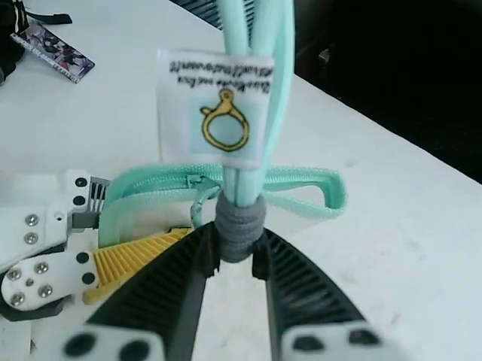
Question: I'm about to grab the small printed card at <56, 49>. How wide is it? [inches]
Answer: About 1.5 inches, judging by the image.

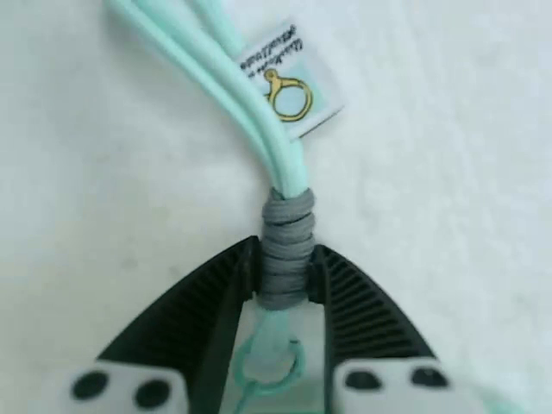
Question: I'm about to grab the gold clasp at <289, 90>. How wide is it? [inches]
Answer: About 0.5 inches, judging by the image.

